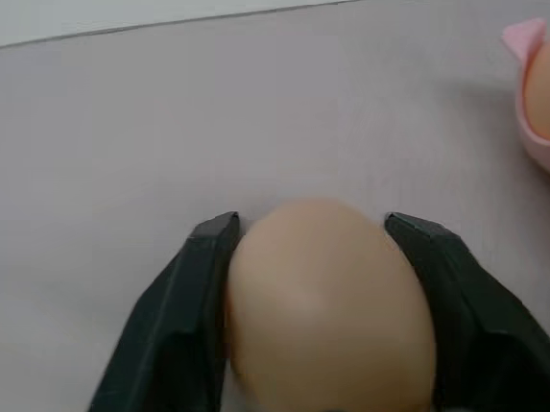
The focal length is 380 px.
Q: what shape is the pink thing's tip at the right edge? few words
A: Small pointed flap
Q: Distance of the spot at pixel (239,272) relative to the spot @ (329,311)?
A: roughly 0.7 in
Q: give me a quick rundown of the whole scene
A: Two dark gripper fingers sit either side of a tan egg at the bottom of the view. The surface behind is plain light grey, with a paler strip along the top left. At the right edge, a pink holder with another egg-like item in it is partly cut off.
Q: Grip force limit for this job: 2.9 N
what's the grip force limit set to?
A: 2.9 N
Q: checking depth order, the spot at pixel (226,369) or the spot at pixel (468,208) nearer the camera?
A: the spot at pixel (226,369)
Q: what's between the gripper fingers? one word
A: Egg
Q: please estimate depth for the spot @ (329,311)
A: roughly 2.6 in
